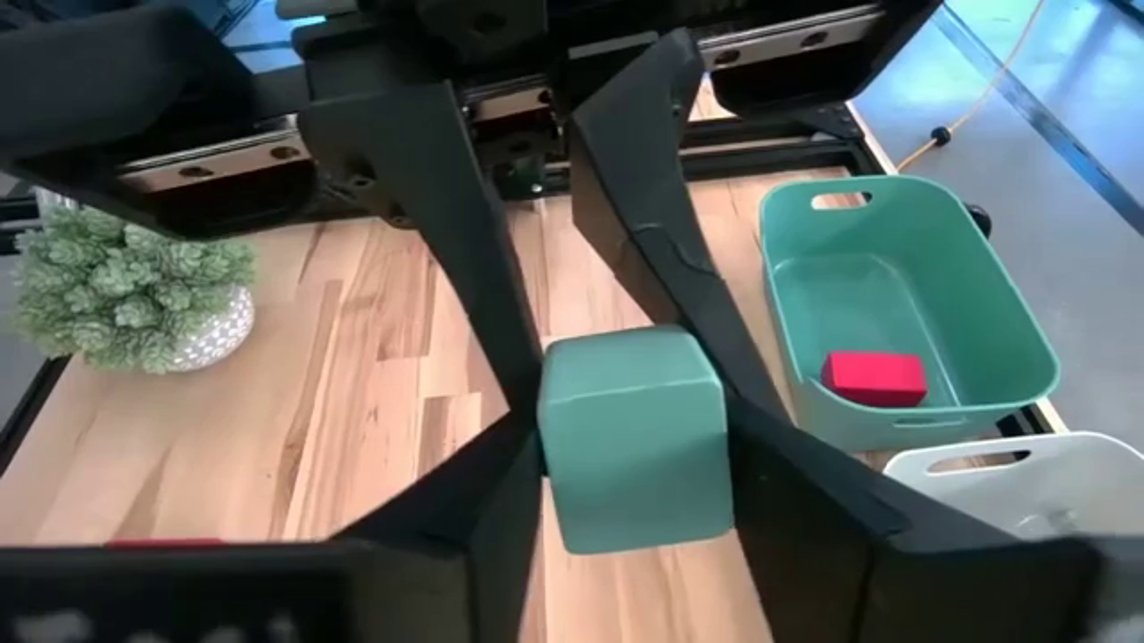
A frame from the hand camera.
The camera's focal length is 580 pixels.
Would the teal block at (633, 413) make it through a 0.59 in-wide passage? Answer yes or no.
no
How far apart are the teal block at (633, 413) and the red block at (871, 377) in real space, point to point?
about 13.8 in
The red block at (871, 377) or the green bin at (887, 279), farther from camera?
the green bin
Depth estimate for the teal block at (633, 413), please.
about 3.7 in
